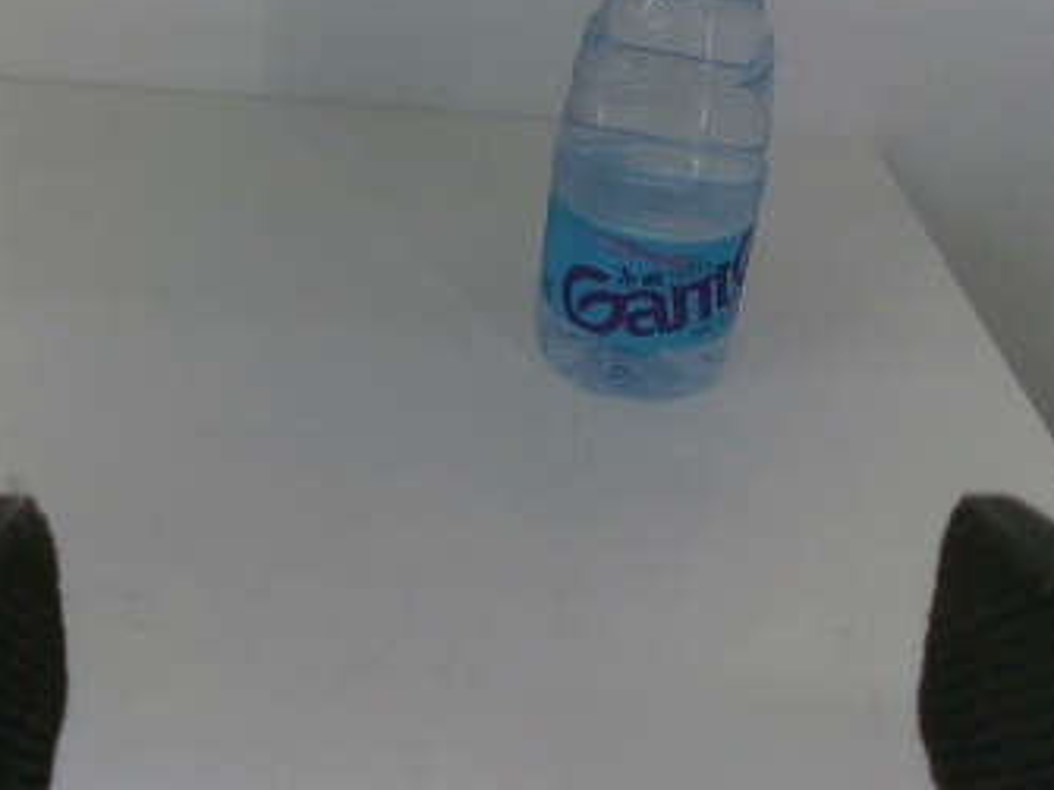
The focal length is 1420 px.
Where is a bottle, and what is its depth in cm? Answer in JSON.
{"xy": [662, 140], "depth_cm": 40.7}
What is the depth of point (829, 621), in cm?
36.3
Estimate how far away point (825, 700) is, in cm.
33.9
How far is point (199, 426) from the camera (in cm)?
41.6
